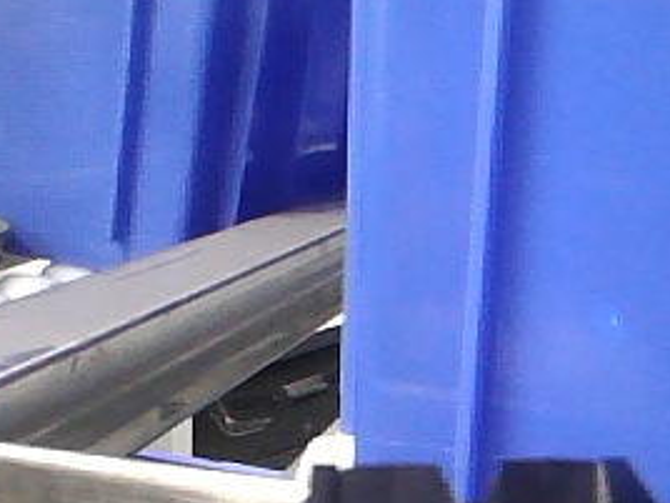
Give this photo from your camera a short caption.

Grey rail beside blue plastic bins

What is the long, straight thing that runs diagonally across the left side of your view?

A grey metal-looking rail

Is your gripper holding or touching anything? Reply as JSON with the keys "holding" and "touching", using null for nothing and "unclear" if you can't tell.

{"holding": null, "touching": "unclear"}

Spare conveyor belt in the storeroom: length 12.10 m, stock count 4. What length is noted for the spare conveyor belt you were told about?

12.10 m

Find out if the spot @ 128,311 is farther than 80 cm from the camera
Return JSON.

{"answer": false}

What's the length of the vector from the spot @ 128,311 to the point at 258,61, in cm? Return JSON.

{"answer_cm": 18.6}

